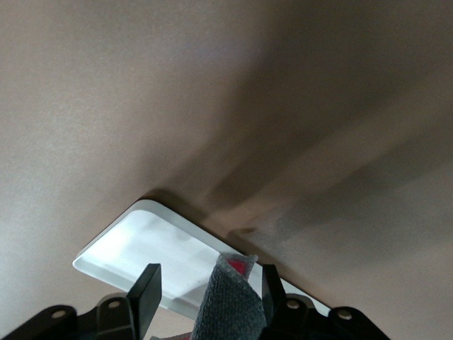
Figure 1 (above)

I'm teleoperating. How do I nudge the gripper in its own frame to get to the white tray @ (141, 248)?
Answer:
Left 0.050 m / up 0.008 m / forward 0.026 m
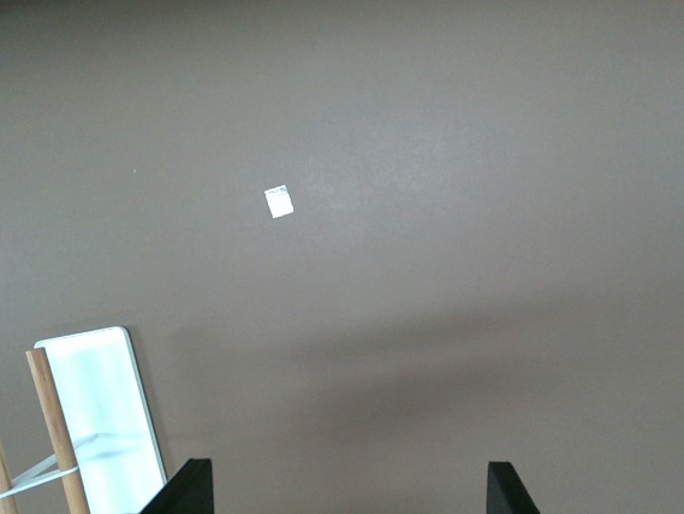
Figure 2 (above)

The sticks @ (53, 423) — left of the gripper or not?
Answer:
Yes
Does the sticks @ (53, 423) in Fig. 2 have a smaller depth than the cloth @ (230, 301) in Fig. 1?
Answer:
No
